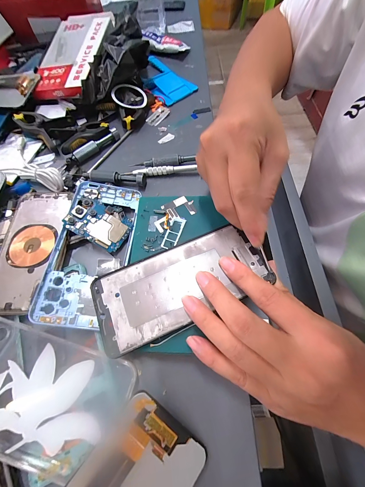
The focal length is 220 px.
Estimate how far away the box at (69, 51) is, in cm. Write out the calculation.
Edges: (91, 14), (50, 100)
True size ~ 15.9 cm
Size in the image = sqrt((91 - 50)**2 + (100 - 14)**2) = 95 px
Distance = focal length * true size / size in the image = 220 * 15.9 / 95 = 36.8 cm
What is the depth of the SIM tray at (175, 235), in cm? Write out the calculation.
Edges: (179, 217), (166, 249)
True size ~ 3.7 cm
Size in the image = sqrt((179 - 166)**2 + (249 - 217)**2) = 35 px
Distance = focal length * true size / size in the image = 220 * 3.7 / 35 = 23.3 cm
